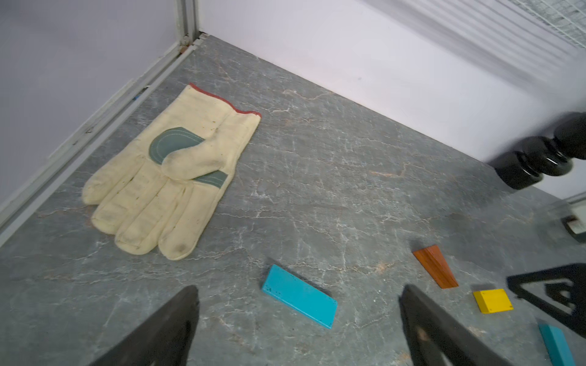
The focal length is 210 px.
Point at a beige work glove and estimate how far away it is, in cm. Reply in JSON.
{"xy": [168, 177], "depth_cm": 26.1}
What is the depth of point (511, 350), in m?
0.309
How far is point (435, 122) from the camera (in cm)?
53.6
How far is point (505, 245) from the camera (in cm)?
42.8
